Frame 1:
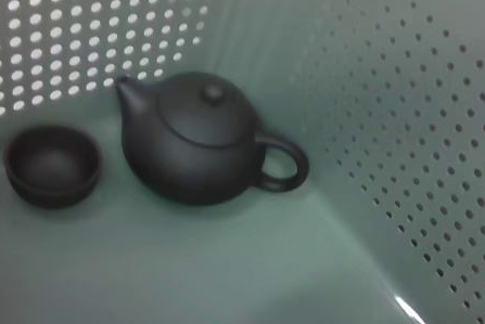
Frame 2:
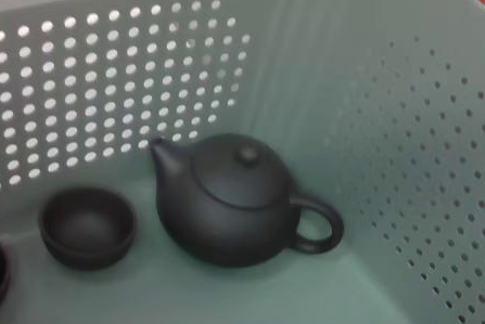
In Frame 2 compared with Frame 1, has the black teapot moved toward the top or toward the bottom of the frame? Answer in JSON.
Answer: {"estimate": "toward the bottom"}
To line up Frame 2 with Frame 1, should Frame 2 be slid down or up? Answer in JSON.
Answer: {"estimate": "up"}
